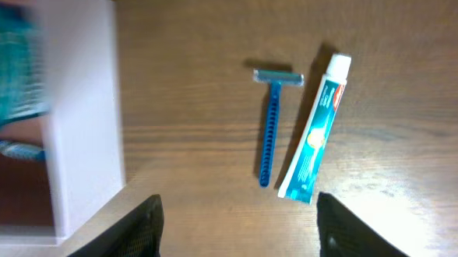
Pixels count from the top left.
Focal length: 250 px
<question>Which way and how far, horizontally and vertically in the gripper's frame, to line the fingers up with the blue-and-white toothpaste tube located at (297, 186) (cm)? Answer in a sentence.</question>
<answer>It's 6.2 centimetres to the right and 9.6 centimetres down in the gripper's frame.</answer>
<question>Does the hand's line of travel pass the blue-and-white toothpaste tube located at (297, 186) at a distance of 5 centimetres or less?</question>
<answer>no</answer>
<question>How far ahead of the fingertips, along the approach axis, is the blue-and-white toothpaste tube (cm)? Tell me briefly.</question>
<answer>About 12.7 centimetres.</answer>
